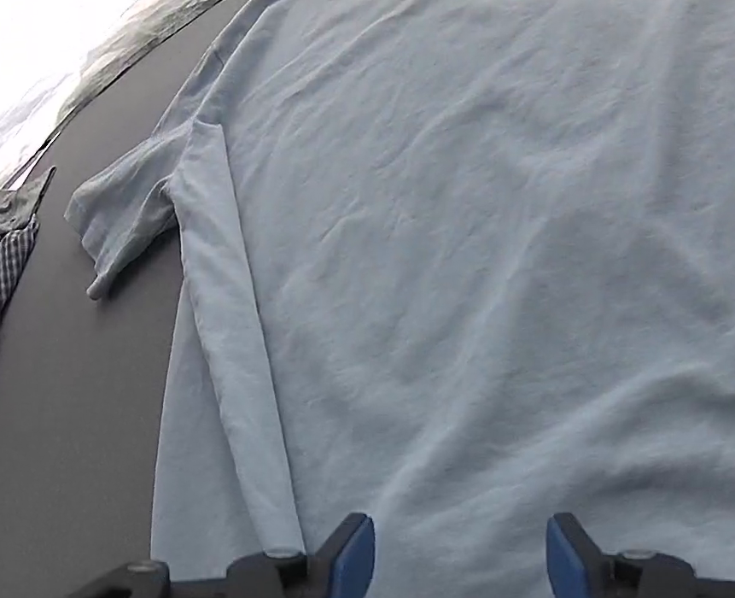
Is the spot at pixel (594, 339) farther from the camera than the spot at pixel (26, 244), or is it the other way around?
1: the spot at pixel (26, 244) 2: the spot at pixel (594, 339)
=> 1
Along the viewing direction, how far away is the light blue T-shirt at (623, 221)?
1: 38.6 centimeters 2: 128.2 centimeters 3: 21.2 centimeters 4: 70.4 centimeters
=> 3
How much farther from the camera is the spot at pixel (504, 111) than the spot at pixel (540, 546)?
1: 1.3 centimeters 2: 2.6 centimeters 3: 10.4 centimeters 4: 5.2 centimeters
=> 3
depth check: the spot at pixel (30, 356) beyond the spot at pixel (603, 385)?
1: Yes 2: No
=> 1
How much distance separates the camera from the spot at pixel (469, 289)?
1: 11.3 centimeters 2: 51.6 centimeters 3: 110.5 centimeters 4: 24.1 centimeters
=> 4
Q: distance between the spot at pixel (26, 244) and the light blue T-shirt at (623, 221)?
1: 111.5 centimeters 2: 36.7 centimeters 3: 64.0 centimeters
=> 3
